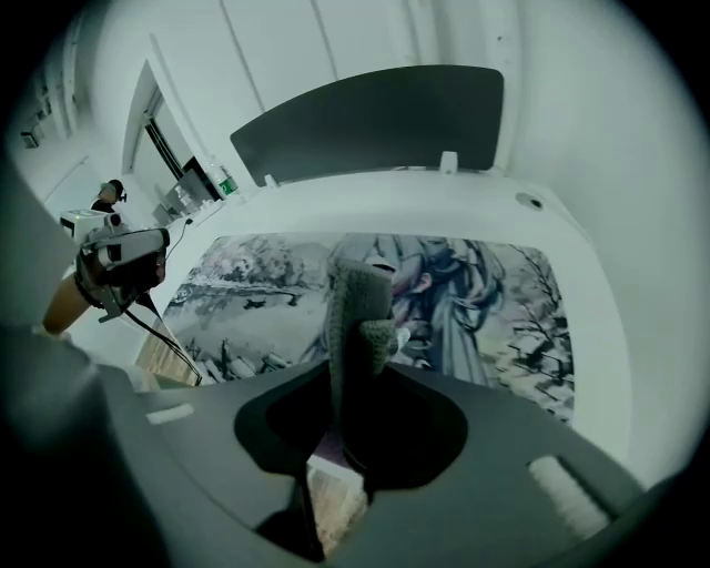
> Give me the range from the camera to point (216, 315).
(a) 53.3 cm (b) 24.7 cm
(b) 24.7 cm
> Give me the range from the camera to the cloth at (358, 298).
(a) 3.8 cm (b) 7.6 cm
(b) 7.6 cm
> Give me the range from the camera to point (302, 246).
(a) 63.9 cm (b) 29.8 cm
(b) 29.8 cm
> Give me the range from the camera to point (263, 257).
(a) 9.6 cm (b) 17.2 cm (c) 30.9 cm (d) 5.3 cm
(c) 30.9 cm
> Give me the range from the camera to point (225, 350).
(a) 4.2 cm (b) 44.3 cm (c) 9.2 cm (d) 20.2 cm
(d) 20.2 cm
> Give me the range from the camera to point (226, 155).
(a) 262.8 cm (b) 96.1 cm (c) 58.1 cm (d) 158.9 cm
(c) 58.1 cm
